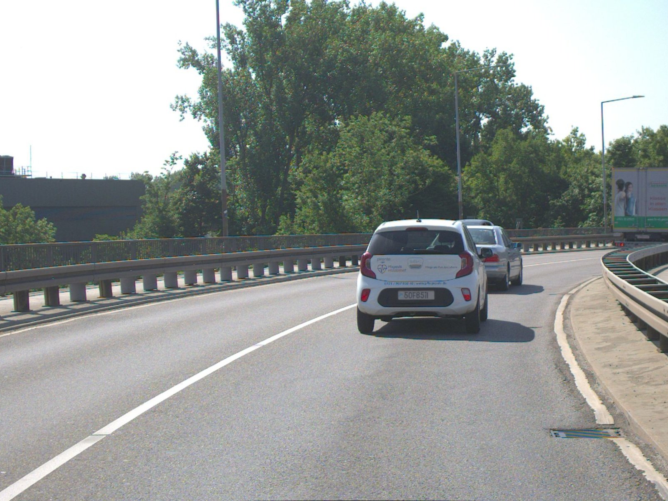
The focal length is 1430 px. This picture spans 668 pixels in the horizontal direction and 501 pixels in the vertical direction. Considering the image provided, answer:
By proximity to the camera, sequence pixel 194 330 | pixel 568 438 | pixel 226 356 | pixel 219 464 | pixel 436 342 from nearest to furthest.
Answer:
pixel 219 464
pixel 568 438
pixel 226 356
pixel 436 342
pixel 194 330

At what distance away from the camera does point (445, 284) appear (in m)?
17.7

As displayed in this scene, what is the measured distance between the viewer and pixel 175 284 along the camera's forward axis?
101 ft

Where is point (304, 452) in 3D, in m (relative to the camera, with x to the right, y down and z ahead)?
(-0.20, 1.32, 9.43)

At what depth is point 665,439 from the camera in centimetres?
945

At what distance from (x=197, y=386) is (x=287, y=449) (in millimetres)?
3495

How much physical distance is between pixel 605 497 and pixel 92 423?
4.33 meters

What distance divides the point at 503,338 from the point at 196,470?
981 cm

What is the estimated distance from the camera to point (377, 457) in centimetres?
911

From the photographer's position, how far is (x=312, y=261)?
40.2 metres

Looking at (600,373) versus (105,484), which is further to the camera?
(600,373)

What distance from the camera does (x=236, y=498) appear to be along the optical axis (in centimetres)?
792

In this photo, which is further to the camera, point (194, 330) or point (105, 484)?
point (194, 330)

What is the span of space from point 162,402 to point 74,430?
1.55m

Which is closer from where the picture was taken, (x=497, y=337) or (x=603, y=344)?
(x=603, y=344)

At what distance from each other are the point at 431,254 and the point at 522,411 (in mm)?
6487

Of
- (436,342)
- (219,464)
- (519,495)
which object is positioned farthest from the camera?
(436,342)

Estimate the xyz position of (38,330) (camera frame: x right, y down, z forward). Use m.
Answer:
(-3.95, 1.06, 19.18)

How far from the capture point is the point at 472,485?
8.20 metres

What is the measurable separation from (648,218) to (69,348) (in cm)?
4425

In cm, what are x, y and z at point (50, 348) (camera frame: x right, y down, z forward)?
(-334, 115, 1686)

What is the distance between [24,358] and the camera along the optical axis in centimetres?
1567

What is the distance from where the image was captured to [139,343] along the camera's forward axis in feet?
56.7
